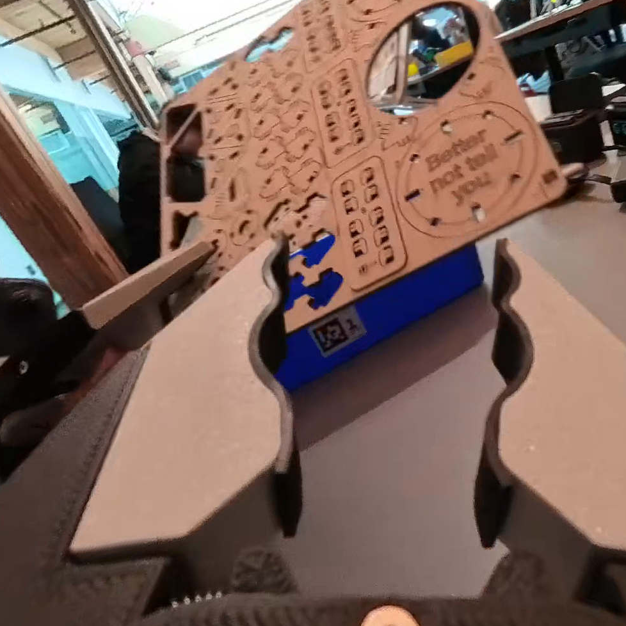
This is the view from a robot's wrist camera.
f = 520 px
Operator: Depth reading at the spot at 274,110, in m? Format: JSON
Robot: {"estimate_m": 0.252}
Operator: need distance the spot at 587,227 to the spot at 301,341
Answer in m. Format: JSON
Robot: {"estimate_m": 0.268}
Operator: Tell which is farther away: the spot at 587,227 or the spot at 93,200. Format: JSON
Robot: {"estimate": "spot at 93,200"}
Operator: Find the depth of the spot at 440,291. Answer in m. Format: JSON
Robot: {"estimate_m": 0.416}
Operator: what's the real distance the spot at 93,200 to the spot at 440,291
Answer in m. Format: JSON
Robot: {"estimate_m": 2.264}
